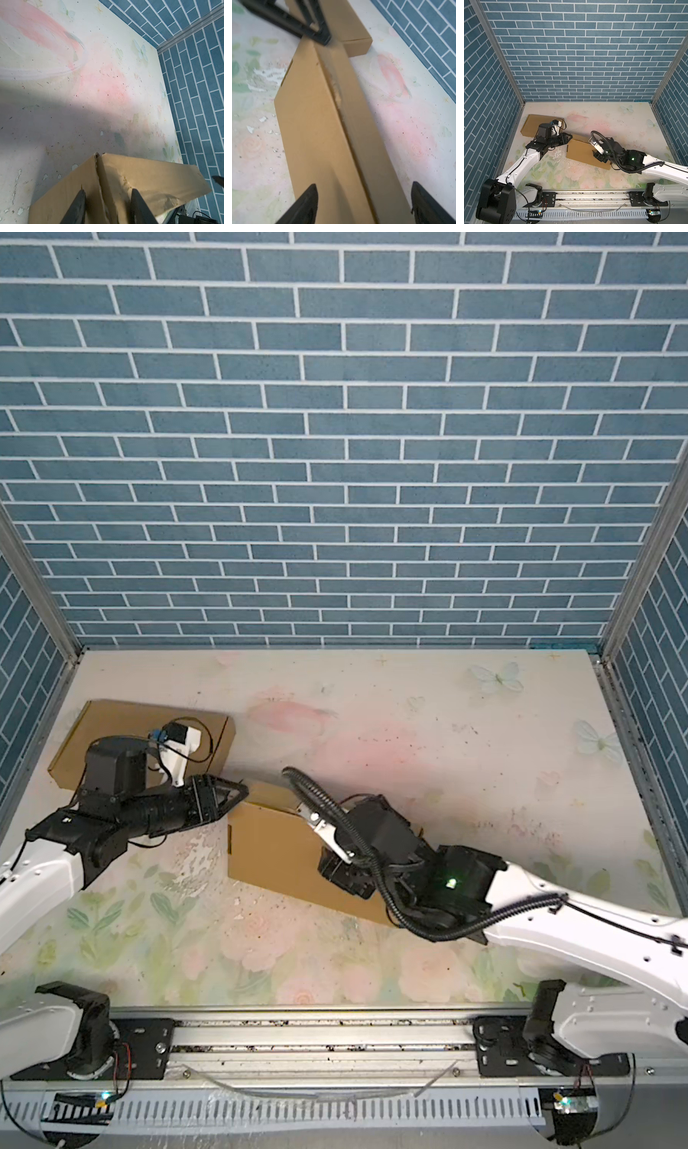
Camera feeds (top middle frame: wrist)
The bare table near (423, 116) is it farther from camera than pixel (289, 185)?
yep

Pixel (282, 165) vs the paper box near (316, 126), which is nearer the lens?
the paper box near (316, 126)

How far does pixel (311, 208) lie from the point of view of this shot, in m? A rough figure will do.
0.08 meters

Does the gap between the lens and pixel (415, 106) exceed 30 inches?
nope

